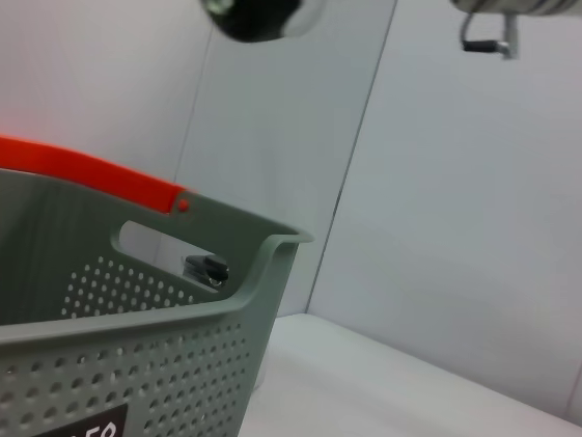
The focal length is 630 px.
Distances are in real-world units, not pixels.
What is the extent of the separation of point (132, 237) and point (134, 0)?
0.23 meters

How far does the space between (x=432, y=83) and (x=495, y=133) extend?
4.57 inches

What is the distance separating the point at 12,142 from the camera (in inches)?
18.59

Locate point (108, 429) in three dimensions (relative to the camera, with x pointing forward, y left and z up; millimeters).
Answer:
(269, 78, -90)

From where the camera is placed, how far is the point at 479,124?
0.90m

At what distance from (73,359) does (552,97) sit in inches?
30.86

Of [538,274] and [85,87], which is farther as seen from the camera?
[538,274]

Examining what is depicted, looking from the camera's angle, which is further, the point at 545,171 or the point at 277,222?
the point at 545,171

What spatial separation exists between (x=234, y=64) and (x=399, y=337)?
0.48 meters

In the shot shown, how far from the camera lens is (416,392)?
772 mm

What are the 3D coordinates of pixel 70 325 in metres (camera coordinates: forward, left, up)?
(0.229, 0.080, -0.039)

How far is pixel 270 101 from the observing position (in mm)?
761

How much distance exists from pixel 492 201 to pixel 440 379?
0.836 feet

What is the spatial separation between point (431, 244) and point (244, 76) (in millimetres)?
390

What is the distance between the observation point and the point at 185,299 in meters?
0.45

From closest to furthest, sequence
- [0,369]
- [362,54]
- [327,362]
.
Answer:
[0,369] < [327,362] < [362,54]

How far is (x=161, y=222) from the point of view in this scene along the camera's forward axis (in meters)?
0.47

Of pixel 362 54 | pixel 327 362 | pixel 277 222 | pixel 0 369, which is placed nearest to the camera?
pixel 0 369

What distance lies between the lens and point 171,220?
467mm

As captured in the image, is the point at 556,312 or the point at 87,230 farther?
the point at 556,312

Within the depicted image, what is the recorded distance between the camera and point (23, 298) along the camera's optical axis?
498 mm

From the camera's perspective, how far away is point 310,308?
1006 mm

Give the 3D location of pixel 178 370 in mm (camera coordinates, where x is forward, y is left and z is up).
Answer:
(302, 54, -73)
